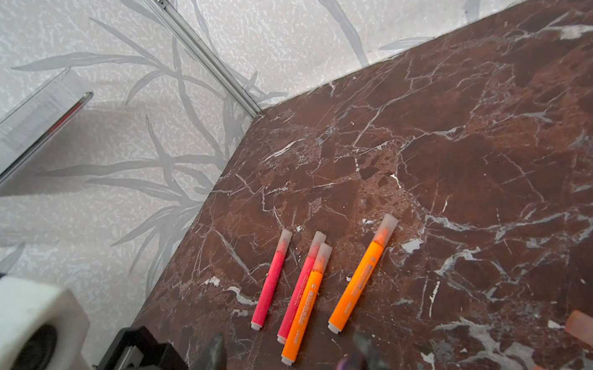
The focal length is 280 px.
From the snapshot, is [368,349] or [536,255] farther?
[536,255]

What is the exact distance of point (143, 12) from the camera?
696 millimetres

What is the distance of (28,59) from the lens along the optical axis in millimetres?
543

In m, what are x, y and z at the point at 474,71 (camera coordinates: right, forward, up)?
(0.239, 0.394, 0.144)

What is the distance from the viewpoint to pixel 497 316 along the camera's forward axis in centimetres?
22.8

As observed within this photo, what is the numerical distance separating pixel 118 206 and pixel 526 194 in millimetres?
729

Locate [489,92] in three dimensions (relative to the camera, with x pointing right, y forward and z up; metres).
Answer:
(0.236, 0.358, 0.106)

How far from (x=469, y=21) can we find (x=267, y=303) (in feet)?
1.762

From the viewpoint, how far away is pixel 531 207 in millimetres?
257

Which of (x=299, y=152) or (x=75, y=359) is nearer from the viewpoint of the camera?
(x=75, y=359)

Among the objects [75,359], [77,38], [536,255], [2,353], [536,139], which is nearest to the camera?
[2,353]

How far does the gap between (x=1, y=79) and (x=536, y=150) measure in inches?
33.07

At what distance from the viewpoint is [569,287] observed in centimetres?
21.3

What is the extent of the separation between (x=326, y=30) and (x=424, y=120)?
1.081 feet

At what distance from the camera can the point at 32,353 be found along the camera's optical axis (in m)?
0.080

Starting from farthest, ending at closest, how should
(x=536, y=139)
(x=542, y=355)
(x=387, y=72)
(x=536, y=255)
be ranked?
(x=387, y=72)
(x=536, y=139)
(x=536, y=255)
(x=542, y=355)

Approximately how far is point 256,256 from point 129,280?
392 mm

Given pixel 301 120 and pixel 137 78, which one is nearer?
pixel 301 120

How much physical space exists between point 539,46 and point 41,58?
842mm

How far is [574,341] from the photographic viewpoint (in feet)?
0.643

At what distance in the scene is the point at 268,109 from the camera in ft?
2.704

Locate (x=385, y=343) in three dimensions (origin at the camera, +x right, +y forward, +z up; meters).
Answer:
(0.081, 0.265, -0.137)

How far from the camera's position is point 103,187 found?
2.038 feet
